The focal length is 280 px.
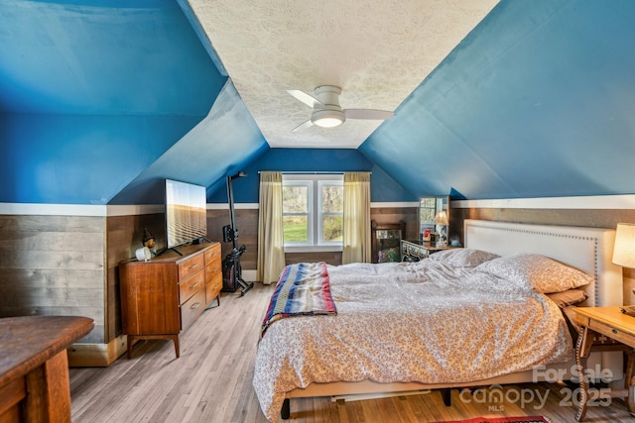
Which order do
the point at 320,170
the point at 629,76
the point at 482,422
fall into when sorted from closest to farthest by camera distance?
the point at 629,76 → the point at 482,422 → the point at 320,170

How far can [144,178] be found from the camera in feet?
8.82

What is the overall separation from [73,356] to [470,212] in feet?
15.7

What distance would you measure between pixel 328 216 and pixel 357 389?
12.0 feet

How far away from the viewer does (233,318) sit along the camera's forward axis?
3.61 metres

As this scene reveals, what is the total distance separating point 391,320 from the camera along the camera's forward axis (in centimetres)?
195

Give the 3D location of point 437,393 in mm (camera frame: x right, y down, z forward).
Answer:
(917, 1401, 2182)

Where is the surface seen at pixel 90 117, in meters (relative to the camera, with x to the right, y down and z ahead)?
(-1.93, -0.80, 2.42)

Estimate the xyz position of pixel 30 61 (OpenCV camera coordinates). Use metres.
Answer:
(-2.00, -1.04, 1.98)

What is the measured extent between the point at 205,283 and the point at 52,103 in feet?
7.48

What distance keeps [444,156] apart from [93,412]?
3.92 meters

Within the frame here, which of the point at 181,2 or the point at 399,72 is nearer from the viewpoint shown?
the point at 181,2

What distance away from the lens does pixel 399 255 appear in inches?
210

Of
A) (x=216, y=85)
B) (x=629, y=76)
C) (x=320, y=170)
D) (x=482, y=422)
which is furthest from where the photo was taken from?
(x=320, y=170)

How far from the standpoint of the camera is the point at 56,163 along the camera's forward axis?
2.45 meters

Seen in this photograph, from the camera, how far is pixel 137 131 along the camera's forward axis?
245cm

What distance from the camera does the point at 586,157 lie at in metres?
2.02

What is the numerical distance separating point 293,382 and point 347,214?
142 inches

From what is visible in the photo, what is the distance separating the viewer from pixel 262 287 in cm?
488

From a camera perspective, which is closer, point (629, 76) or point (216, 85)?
point (629, 76)

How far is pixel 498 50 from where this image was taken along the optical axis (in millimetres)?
1756

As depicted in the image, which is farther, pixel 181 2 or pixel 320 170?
pixel 320 170

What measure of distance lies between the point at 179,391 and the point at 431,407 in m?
1.90
